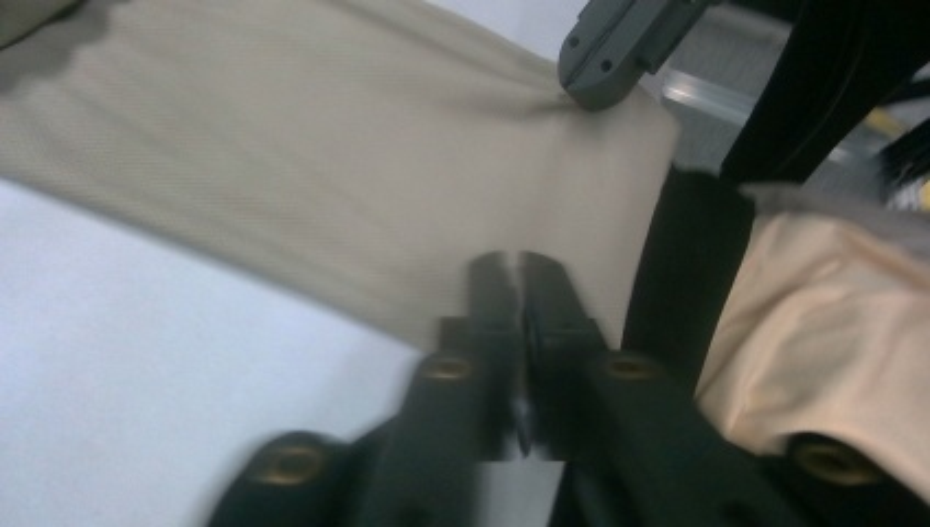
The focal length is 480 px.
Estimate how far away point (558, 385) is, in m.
0.08
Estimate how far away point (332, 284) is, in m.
0.11
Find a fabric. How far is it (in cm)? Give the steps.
Position in the image: (334, 137)
Opposite edges: (56, 25), (634, 263)
Apparent size = sqrt((634 - 56)^2 + (263 - 25)^2) = 625 px
True size ≈ 18.4 cm
Distance from the camera = focal length * true size / apparent size = 480 * 18.4 / 625 = 14.1 cm
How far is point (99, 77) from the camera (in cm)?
13.6
